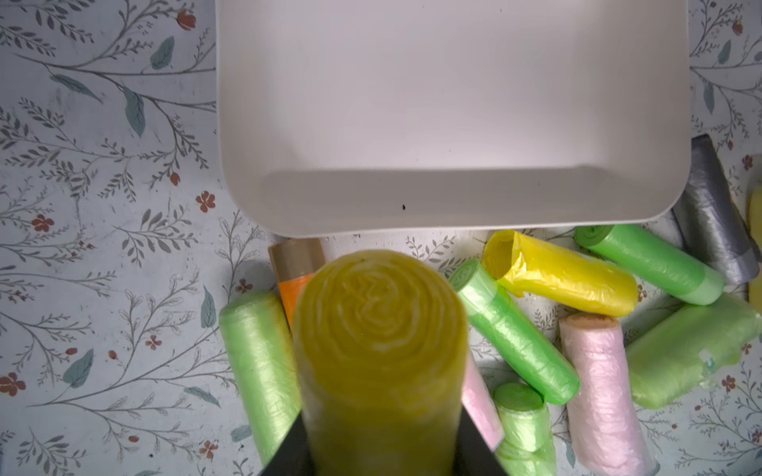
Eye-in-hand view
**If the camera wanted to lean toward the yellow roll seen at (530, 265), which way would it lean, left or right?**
right

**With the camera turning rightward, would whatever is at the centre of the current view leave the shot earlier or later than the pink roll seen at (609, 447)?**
earlier

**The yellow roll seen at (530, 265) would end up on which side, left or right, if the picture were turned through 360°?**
right

